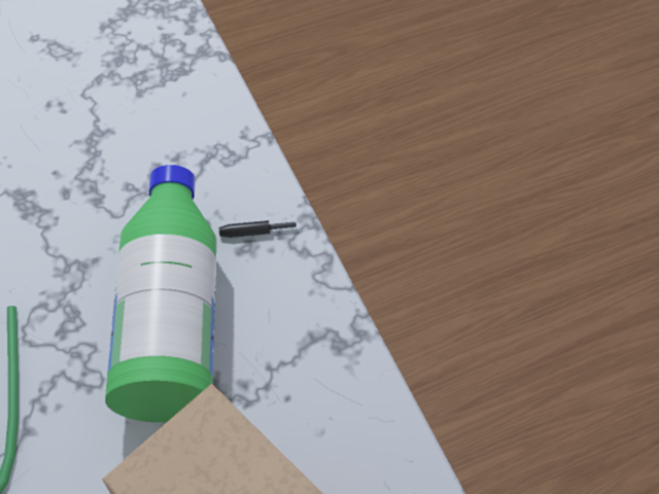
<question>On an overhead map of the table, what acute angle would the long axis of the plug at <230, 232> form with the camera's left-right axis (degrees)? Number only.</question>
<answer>7</answer>
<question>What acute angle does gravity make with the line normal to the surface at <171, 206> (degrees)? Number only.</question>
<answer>30</answer>
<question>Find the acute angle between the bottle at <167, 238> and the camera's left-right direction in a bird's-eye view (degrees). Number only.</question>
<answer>88</answer>
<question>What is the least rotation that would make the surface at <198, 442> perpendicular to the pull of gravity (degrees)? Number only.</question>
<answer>0</answer>
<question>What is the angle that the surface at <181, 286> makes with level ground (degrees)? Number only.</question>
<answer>27</answer>
